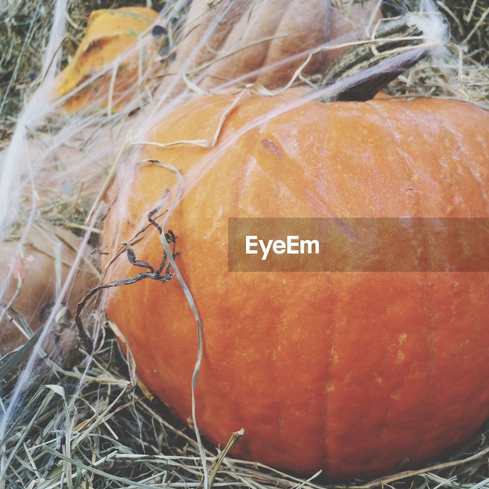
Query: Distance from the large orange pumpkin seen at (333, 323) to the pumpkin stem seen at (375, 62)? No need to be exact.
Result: 219 mm
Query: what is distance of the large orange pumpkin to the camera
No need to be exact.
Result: 525 mm
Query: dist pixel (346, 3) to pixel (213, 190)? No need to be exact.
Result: 344 mm
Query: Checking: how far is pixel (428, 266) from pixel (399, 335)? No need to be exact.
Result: 53 mm
